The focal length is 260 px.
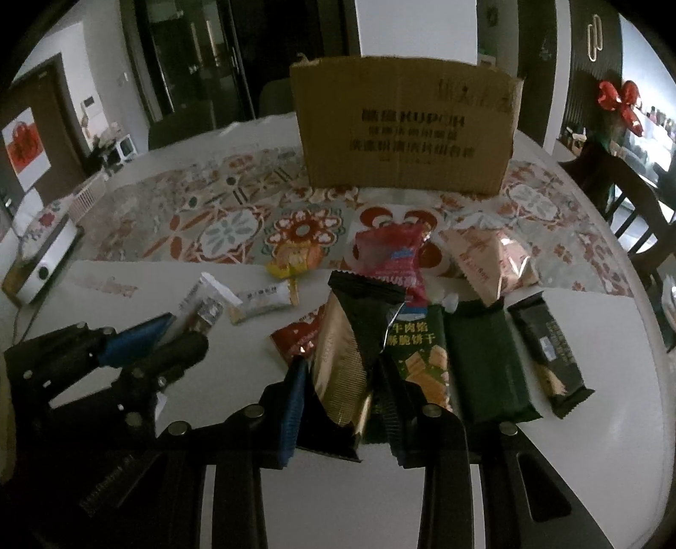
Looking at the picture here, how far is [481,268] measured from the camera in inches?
6.17

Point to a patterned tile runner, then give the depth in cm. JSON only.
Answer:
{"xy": [236, 219], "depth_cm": 28.3}

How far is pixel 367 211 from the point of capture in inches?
10.18

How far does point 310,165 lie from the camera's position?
0.275 meters

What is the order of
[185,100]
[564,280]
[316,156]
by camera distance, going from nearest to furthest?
1. [564,280]
2. [316,156]
3. [185,100]

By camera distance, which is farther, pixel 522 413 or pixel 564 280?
pixel 564 280

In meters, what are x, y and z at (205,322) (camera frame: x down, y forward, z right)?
(0.026, 0.129, -0.072)

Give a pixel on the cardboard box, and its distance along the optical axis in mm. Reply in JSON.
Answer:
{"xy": [406, 125], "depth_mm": 221}

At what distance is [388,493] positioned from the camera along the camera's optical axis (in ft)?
0.333

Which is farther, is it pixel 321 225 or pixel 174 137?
pixel 174 137

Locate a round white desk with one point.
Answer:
(614,380)

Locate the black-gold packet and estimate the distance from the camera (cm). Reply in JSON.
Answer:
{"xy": [346, 359], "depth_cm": 10.8}

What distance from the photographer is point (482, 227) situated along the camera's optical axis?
0.229m

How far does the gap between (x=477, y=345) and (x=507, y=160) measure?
0.685 feet

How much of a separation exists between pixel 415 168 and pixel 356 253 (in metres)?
0.124

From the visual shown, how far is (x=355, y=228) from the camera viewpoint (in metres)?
0.243

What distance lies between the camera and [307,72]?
191 mm

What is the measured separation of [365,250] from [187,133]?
90.4cm

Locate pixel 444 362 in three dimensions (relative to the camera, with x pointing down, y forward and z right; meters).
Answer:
(0.050, 0.136, 0.061)

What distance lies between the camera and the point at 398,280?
17.0 cm

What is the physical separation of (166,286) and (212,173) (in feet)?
0.864
